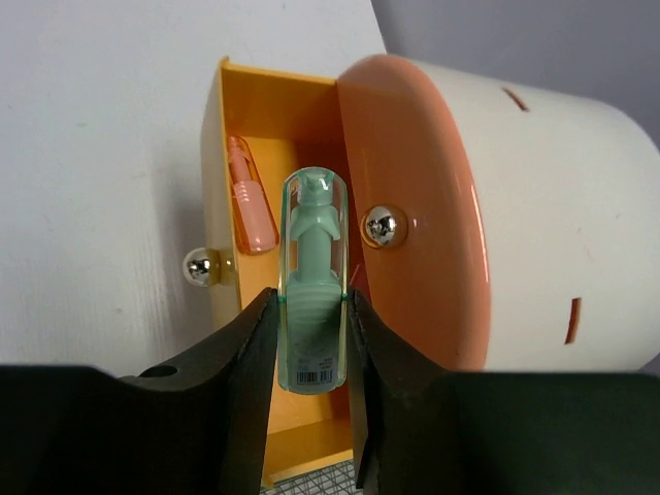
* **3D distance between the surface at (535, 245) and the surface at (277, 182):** 18.5 cm.
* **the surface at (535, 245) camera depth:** 17.2 cm.
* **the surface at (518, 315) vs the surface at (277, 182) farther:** The surface at (277, 182).
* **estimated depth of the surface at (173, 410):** 4.8 cm.
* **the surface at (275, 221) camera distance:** 29.1 cm.
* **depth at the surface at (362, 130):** 22.2 cm.
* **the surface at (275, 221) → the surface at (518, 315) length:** 17.7 cm.
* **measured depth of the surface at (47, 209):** 32.6 cm.
